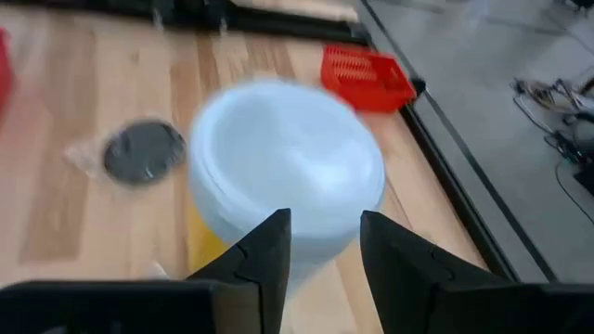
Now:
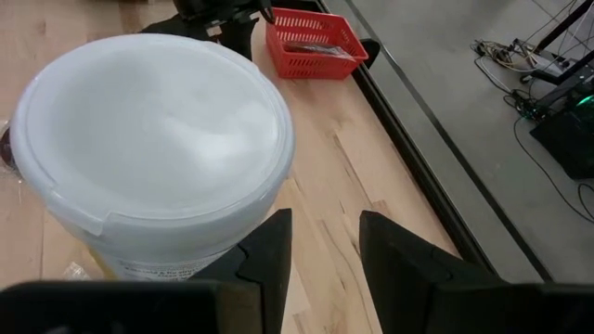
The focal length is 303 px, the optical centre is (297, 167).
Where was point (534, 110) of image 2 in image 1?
[578, 153]
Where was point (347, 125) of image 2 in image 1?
[394, 157]
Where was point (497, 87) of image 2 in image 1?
[538, 127]
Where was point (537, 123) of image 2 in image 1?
[582, 167]
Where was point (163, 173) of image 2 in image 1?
[292, 194]
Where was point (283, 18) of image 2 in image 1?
[338, 55]
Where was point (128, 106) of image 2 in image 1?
[261, 138]
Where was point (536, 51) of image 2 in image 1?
[582, 92]
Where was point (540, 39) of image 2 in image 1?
[587, 80]
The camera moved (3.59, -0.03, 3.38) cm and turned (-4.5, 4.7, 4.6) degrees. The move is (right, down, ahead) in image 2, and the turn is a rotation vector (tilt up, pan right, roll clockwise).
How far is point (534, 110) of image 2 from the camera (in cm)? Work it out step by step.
Match in image 1: (578, 153)
Lens distortion: small
Without the rotation = (578, 153) rotated by (4.5, -4.7, -4.6) degrees = (534, 111)
Parallax in y = 111 - 110 = 1 px, too small to triangulate
Depth by eye ~ 255.7 cm
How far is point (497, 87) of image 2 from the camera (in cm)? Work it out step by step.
Match in image 1: (538, 127)
Lens distortion: small
Without the rotation = (538, 127) rotated by (4.5, -4.7, -4.6) degrees = (498, 88)
Parallax in x = 498 - 497 = 1 px, too small to triangulate
Depth by eye ~ 266.3 cm
